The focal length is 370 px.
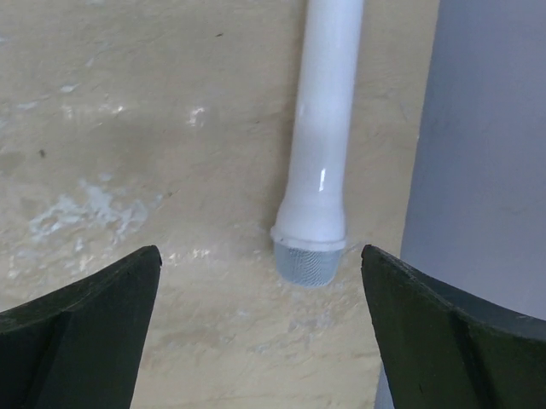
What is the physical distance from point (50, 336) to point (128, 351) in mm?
45

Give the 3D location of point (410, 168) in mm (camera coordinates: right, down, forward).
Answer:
(104, -27, 284)

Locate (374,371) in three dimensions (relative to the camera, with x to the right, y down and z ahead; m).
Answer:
(0.091, 0.152, 0.334)

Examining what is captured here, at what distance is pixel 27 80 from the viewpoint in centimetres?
19.4

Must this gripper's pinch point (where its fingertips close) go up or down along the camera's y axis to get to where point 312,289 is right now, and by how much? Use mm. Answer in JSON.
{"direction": "down", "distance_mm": 38}

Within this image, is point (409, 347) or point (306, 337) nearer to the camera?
point (409, 347)

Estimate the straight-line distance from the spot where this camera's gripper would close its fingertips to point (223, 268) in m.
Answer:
0.118

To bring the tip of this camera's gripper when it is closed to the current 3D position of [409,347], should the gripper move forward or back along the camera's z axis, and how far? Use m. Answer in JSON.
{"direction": "back", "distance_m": 0.045}

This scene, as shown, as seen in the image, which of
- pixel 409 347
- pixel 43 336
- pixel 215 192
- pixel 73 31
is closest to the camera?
pixel 43 336

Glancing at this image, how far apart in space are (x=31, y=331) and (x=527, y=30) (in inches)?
11.10

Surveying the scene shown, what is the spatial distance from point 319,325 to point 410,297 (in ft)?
0.692

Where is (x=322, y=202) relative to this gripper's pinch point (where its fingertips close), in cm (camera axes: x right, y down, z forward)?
(3.6, -2.9, 8.3)

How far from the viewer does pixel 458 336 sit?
78mm

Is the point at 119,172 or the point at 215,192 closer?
the point at 119,172

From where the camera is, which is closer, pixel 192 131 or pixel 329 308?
pixel 192 131

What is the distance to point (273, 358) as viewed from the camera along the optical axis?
0.296 metres

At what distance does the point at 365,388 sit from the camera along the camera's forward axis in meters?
0.337

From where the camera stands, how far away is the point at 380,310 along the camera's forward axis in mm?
128

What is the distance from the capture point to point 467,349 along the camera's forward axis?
7.4 cm

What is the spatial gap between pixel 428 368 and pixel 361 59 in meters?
0.209

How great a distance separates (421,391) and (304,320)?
0.204m

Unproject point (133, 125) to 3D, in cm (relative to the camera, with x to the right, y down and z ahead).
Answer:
(-8.2, -4.7, 21.7)

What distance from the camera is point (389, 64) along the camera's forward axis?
255 millimetres

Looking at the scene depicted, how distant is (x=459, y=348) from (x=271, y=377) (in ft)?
0.834

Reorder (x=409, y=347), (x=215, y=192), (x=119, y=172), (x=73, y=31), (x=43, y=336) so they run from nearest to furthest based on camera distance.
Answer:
(x=43, y=336), (x=409, y=347), (x=73, y=31), (x=119, y=172), (x=215, y=192)

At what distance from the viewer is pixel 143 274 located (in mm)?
127

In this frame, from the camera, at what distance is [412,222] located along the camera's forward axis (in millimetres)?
301
